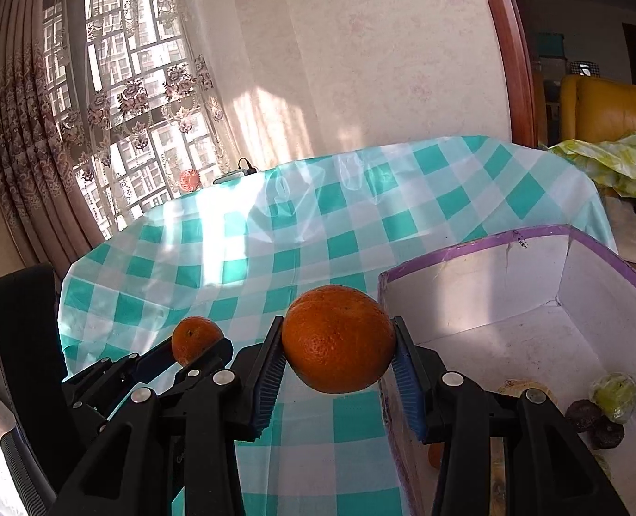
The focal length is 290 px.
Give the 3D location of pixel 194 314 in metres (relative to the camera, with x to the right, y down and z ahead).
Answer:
(-0.234, 0.106, 0.497)

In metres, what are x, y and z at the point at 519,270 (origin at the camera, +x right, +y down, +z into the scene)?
(0.230, 0.015, 0.268)

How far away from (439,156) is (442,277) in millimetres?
350

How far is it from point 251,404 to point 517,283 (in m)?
0.326

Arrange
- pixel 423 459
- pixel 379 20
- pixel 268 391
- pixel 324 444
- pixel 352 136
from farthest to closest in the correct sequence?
pixel 352 136, pixel 379 20, pixel 324 444, pixel 423 459, pixel 268 391

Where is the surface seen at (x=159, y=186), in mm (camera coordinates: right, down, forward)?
(-832, -364, 1289)

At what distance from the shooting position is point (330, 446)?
0.782 feet

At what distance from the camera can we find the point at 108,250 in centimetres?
49.7

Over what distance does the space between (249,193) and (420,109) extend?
22.35 inches

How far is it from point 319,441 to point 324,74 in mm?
1129

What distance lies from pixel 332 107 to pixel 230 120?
504mm

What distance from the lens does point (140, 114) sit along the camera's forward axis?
39.56 inches

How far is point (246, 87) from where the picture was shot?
0.947m

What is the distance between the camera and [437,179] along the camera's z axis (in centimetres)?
50.8

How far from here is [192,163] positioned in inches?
52.49

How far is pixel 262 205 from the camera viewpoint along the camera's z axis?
1.987 feet

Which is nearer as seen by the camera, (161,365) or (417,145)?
(161,365)

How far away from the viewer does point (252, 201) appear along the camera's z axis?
605 millimetres

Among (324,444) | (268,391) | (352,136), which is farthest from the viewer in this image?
(352,136)

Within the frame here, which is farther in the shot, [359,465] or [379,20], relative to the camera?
[379,20]

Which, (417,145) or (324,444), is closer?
(324,444)

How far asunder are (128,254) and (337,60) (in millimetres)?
912

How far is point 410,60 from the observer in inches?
25.87
